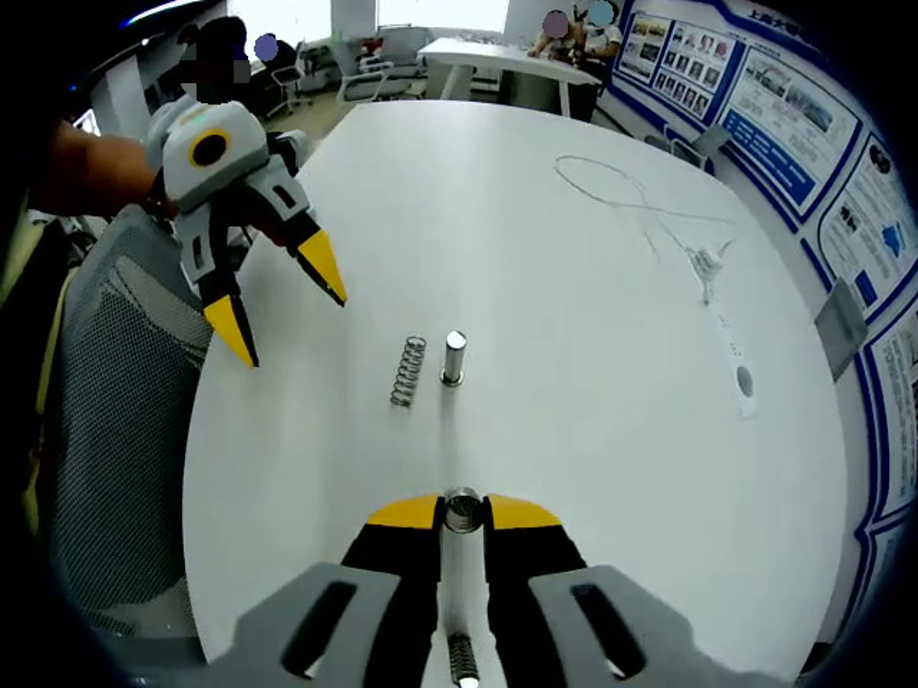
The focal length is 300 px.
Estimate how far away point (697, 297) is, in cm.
30.3
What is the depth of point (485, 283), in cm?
26.9
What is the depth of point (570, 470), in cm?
20.2
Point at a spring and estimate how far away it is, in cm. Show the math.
Location: (412, 354)
Opposite edges: (399, 404), (418, 336)
Span in the image = sqrt((418 - 399)^2 + (404 - 336)^2) = 71 px
True span ≈ 5.3 cm
Distance = focal length * true span / span in the image = 300 * 5.3 / 71 = 22.4 cm
